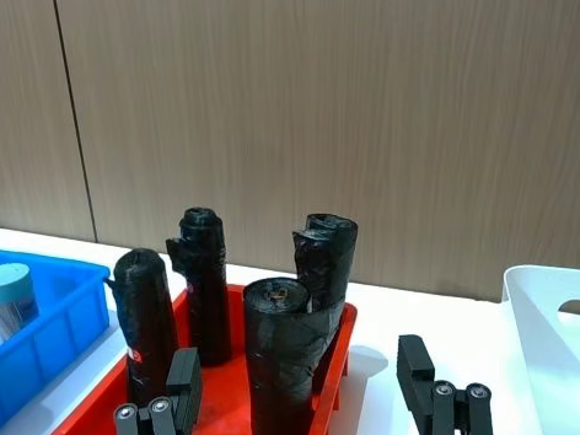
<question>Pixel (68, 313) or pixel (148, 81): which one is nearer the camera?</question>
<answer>pixel (68, 313)</answer>
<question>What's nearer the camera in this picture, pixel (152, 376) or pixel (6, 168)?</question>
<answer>pixel (152, 376)</answer>
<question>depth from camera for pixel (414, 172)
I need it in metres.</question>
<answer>~0.569m</answer>
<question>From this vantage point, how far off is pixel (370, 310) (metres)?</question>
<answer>~0.592m</answer>
